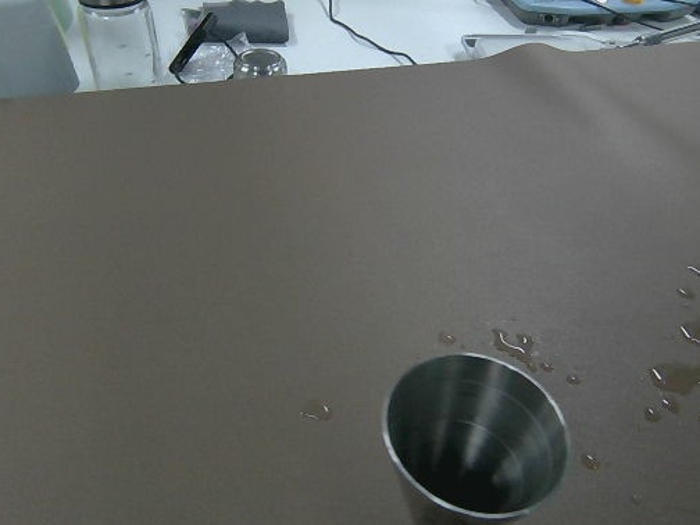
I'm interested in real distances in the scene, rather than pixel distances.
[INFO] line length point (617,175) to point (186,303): 31.1 cm.
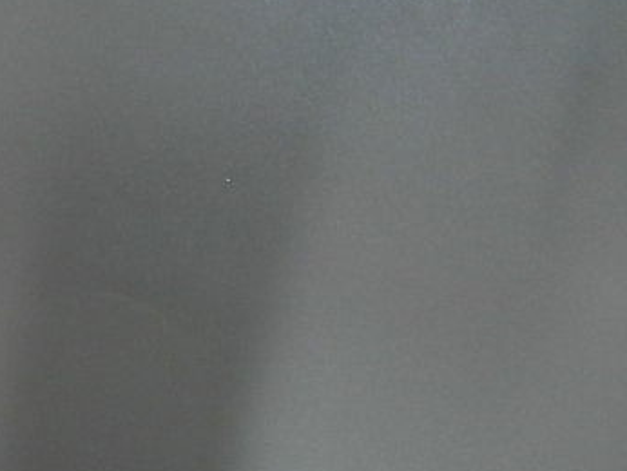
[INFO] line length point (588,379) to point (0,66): 25.5 cm.
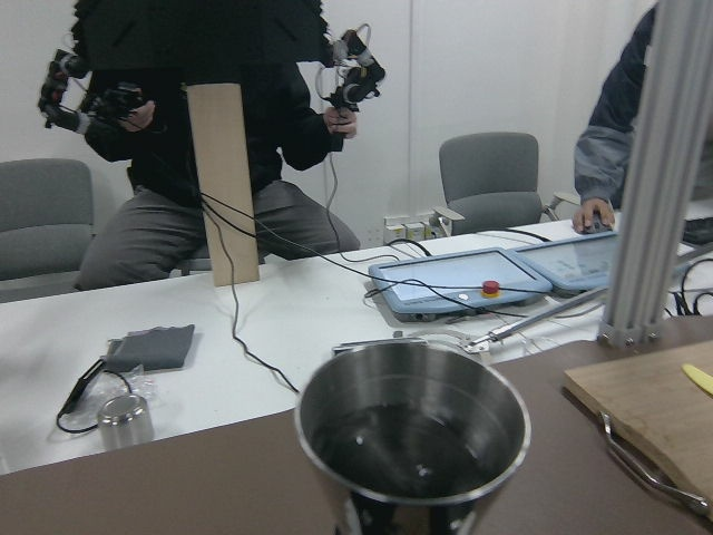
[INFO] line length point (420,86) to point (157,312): 181.9 cm.
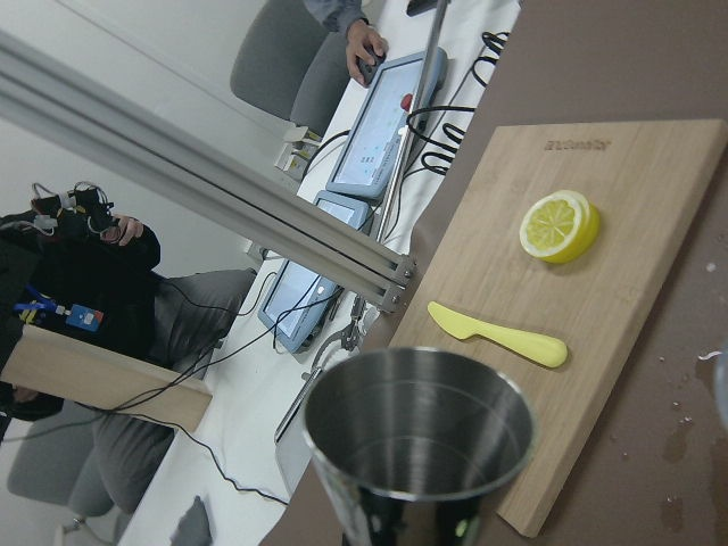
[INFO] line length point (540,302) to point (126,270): 125.9 cm.
